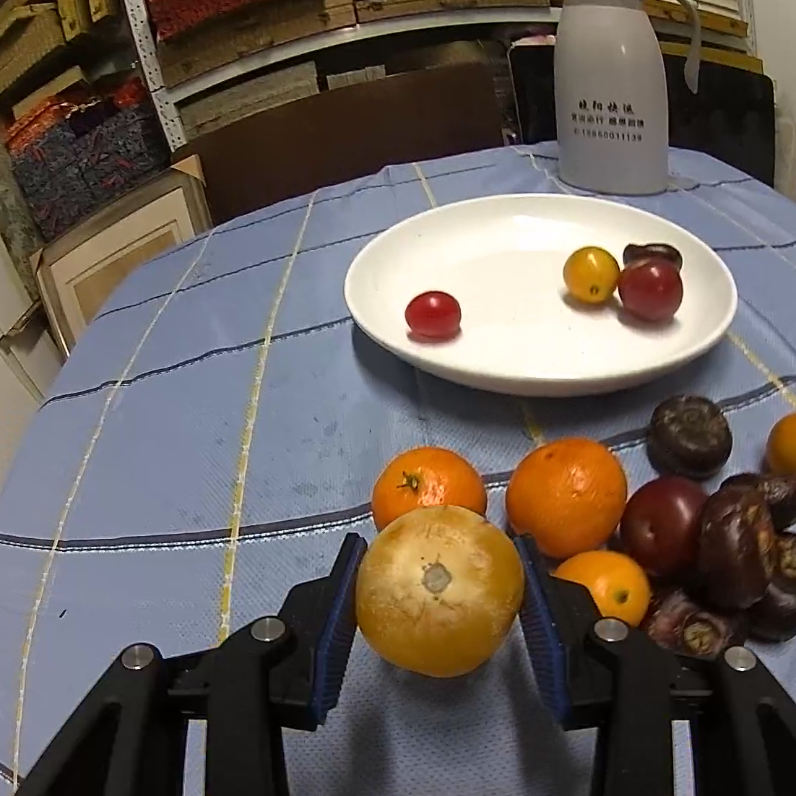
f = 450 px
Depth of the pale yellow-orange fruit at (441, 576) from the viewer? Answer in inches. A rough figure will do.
About 4 inches.

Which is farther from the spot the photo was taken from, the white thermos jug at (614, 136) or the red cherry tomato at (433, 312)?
The white thermos jug.

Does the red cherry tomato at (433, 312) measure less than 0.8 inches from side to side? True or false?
False.

